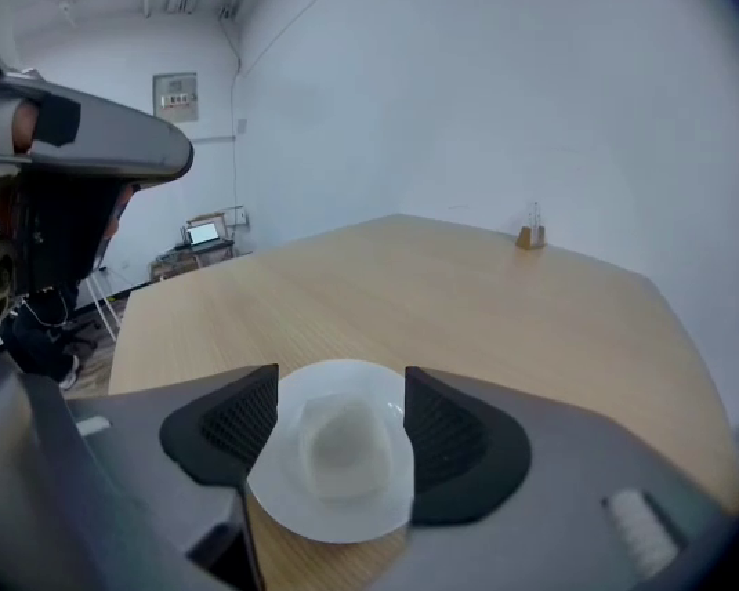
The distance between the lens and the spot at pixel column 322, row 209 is 115.5 cm.
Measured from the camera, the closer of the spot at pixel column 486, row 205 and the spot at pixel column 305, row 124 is the spot at pixel column 486, row 205.
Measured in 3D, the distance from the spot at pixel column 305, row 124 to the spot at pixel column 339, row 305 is 123.0 cm.
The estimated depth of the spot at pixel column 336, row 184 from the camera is 100.6 cm.
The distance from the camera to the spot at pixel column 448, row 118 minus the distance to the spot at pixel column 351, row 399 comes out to 35.8 cm.
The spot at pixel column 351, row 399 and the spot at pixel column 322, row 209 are 117.3 cm apart.
